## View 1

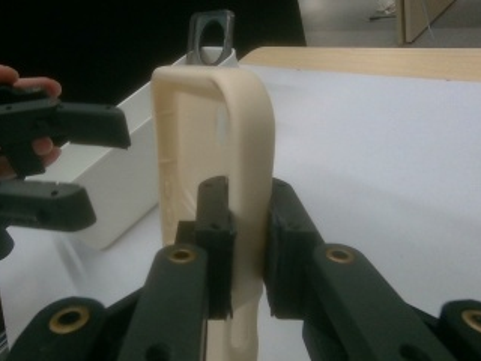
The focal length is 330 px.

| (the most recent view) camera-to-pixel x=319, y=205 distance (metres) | 0.300 |
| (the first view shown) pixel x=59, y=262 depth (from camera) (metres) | 0.370 |
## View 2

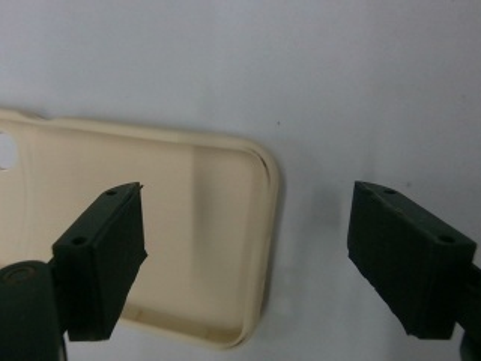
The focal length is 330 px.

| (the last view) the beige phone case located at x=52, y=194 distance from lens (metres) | 0.142 |
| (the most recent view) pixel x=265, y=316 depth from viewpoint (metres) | 0.130 |
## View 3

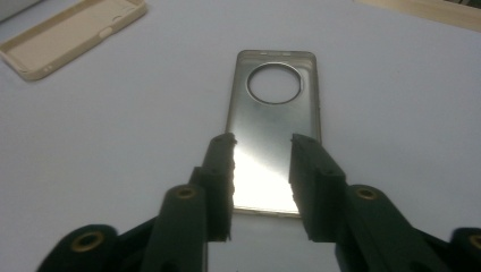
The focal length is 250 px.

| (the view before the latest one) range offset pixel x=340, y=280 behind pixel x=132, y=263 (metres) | 0.034 |
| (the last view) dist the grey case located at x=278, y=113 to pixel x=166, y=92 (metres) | 0.114 |
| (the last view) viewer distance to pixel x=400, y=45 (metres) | 0.268 |
